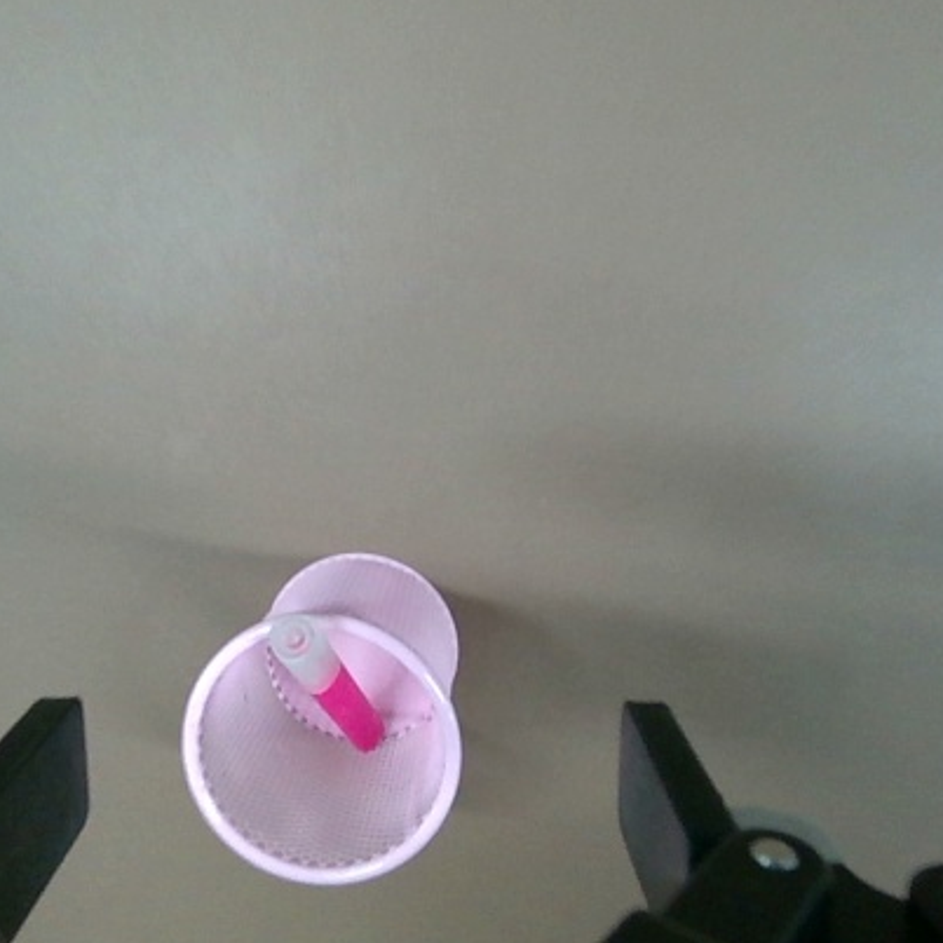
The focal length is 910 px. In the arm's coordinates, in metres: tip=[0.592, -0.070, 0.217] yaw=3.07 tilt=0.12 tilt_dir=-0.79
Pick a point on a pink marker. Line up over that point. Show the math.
Pink marker: pixel (296, 639)
Going straight down, the gripper lands at: (432, 555)
Error right in the image ≈ -0.036 m
Error up in the image ≈ -0.008 m
Image right, in the arm's axes = (cos(yaw), sin(yaw)) = (cos(3.07), sin(3.07)) = (-0.997, 0.072)
Image up, in the arm's axes = (-sin(yaw), cos(yaw)) = (-0.072, -0.997)
Move = error right * image right + error up * image up = -0.036 * (-0.997, 0.072) + (-0.008) * (-0.072, -0.997) = (0.036, 0.005) m
New position = tip + move = (0.592, -0.070) + (0.036, 0.005) = (0.628, -0.065) m
Length of the move = sqrt(0.036^2 + 0.005^2) = 0.036 m
Lined up to begin with (within 0.02 m)? 0.036 >= 0.02, so no
